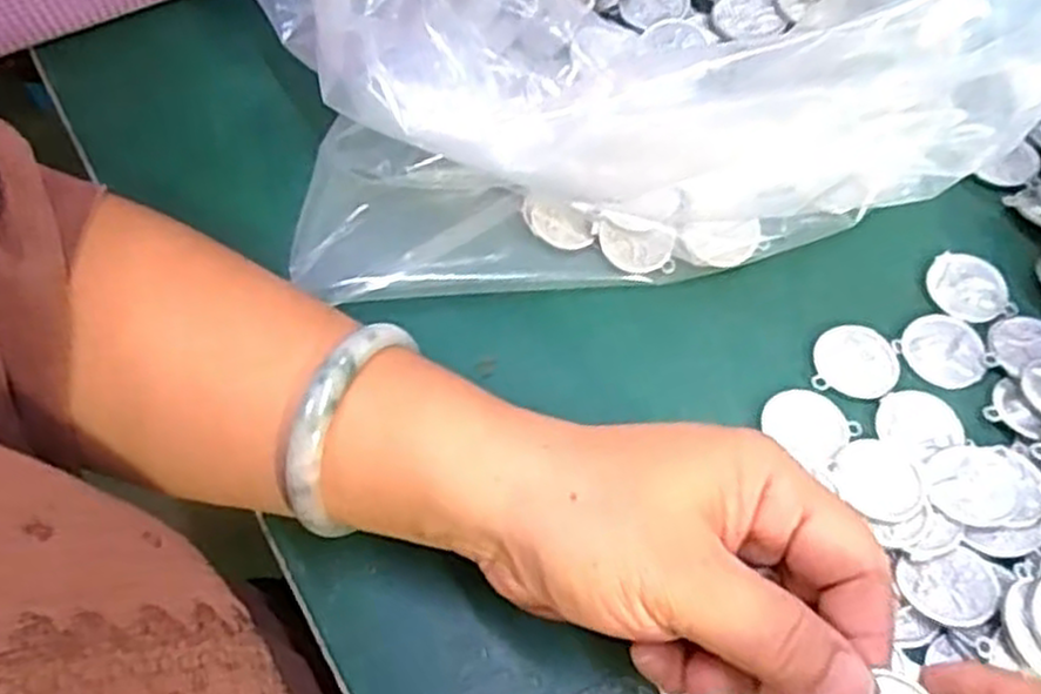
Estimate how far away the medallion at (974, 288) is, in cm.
33.9
